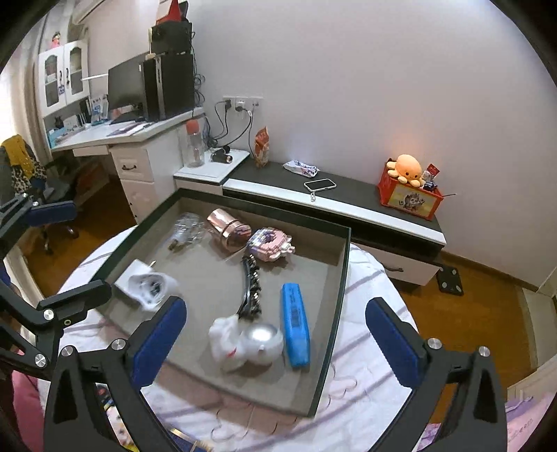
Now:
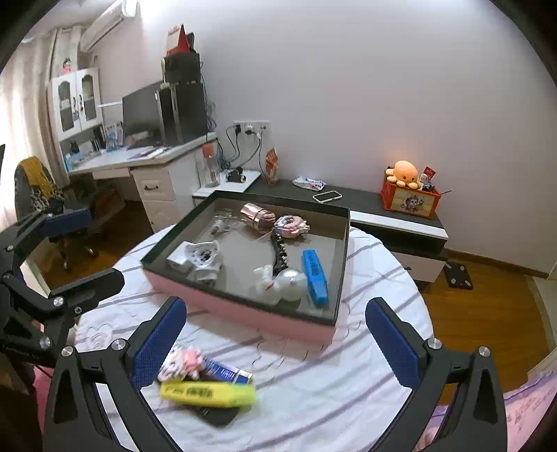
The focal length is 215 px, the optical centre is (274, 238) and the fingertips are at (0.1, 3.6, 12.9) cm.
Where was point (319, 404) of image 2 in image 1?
out of view
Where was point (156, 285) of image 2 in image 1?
[105, 316]
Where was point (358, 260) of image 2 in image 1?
[354, 299]
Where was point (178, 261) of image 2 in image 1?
[125, 291]
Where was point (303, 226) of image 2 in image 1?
[286, 247]
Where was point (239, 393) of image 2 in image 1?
out of view
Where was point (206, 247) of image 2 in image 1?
[155, 278]
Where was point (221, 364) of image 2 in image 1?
[175, 430]
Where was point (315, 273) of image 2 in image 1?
[296, 324]
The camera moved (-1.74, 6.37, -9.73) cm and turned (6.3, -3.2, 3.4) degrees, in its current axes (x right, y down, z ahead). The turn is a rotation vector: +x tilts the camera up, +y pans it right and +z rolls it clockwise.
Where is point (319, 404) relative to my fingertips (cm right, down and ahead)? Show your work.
Same point in image 1: out of view, so can't triangulate
Estimated depth ≈ 17.2 cm
Right of the camera ≈ 4.8 cm
Down from the camera ≈ 17.4 cm
From the fingertips = (right, down, depth) - fingertips = (4.8, 17.4, 17.2) - (0.1, 3.6, 12.9) = (4.7, 13.8, 4.3) cm
Between the fingers? no
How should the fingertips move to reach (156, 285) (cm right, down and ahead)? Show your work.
Same point in image 1: (105, 316)
Lens distortion: too large to triangulate
Estimated depth ≈ 29.2 cm
Right of the camera ≈ -18.3 cm
Down from the camera ≈ 7.3 cm
From the fingertips = (right, down, depth) - fingertips = (-18.3, 7.3, 29.2) - (0.1, 3.6, 12.9) = (-18.4, 3.7, 16.3) cm
Between the fingers? no
